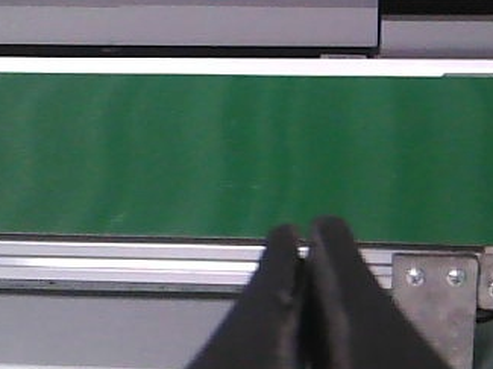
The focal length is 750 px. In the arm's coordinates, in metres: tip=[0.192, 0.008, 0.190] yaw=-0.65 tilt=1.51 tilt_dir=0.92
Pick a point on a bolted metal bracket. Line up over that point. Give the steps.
Bolted metal bracket: pixel (434, 286)
Where the gripper would land: below the image
Gap right in the image ≈ 0.048 m
Gap up in the image ≈ 0.142 m
Image right, in the arm's axes = (cos(yaw), sin(yaw)) = (cos(-0.65), sin(-0.65)) = (0.796, -0.605)
Image up, in the arm's axes = (-sin(yaw), cos(yaw)) = (0.605, 0.796)
Move = gap right × image right + gap up × image up = 0.048 × (0.796, -0.605) + 0.142 × (0.605, 0.796) = (0.124, 0.084) m
New position = tip + move = (0.192, 0.008) + (0.124, 0.084) = (0.316, 0.092) m
Length of the move = √(0.124² + 0.084²) = 0.150 m
Lined up before the move (within 0.02 m)? 0.150 ≥ 0.02, so no
